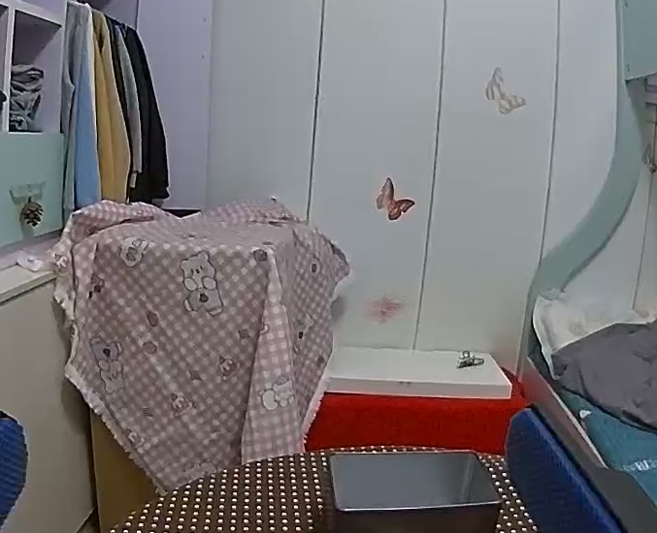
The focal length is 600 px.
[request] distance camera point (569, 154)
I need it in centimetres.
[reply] 184.7 centimetres.
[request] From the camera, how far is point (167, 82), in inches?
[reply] 69.3 inches.
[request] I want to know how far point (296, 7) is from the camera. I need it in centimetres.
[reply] 178.7 centimetres.
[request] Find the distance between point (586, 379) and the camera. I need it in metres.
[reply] 1.513 metres.
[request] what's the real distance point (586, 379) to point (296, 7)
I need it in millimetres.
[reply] 1413 millimetres.
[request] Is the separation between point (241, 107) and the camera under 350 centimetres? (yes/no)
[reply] Yes.
